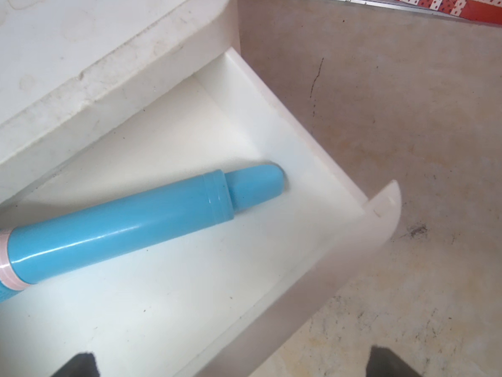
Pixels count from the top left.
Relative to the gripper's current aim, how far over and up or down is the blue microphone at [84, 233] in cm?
left by 8.8 and up by 0.3
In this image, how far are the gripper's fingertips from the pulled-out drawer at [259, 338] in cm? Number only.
3.2
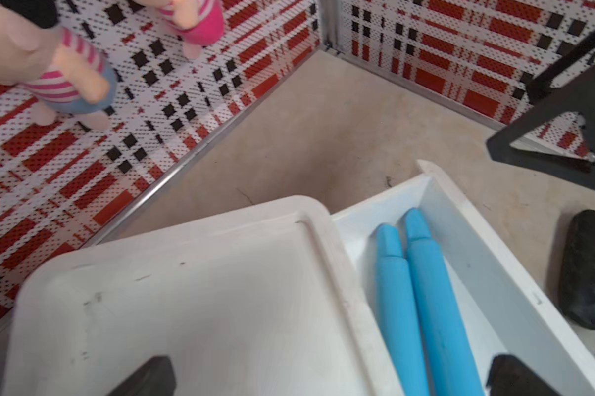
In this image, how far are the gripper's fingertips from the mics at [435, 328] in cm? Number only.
19.6
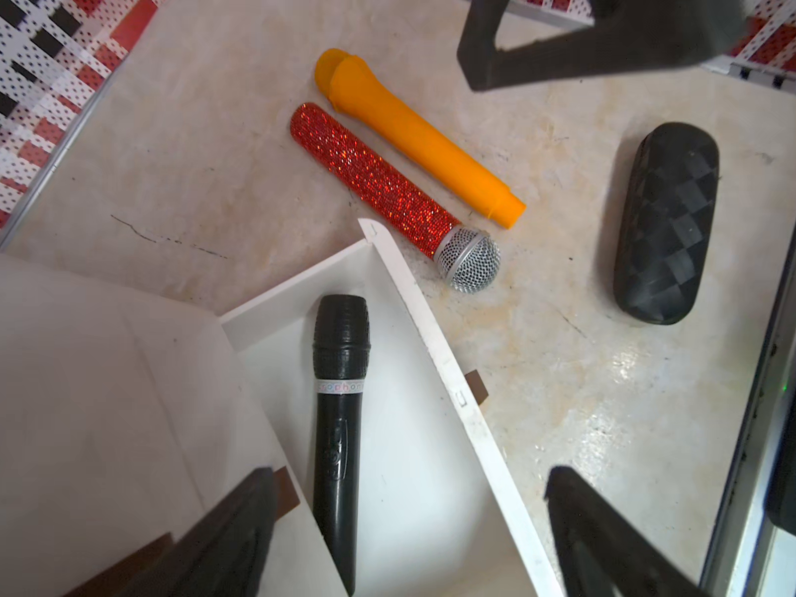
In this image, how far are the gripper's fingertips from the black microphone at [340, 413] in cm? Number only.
15.8
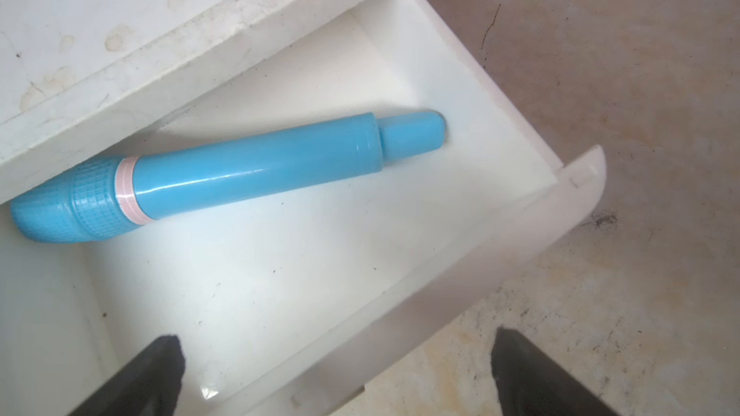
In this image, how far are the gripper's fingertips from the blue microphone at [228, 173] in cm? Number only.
11.0
